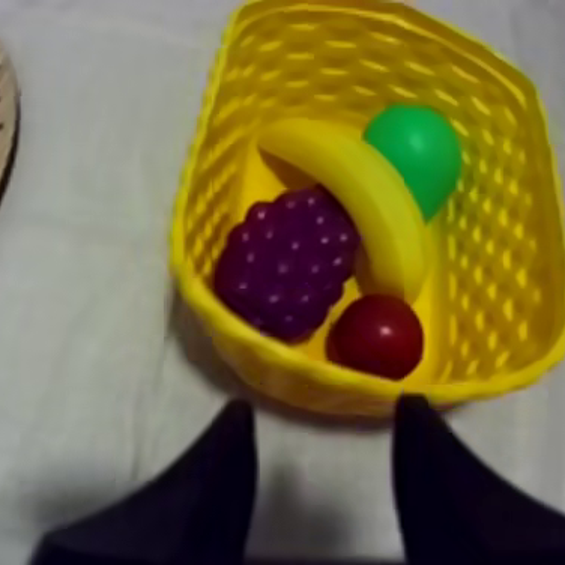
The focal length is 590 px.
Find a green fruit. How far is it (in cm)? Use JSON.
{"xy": [413, 149], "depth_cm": 32.4}
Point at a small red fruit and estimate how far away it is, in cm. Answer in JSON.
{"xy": [376, 335], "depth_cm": 29.0}
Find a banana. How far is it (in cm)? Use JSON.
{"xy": [358, 194], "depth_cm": 30.7}
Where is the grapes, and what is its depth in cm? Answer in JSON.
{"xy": [287, 259], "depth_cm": 28.8}
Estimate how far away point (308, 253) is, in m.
0.292
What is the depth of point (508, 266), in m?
0.312
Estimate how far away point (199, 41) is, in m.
0.390
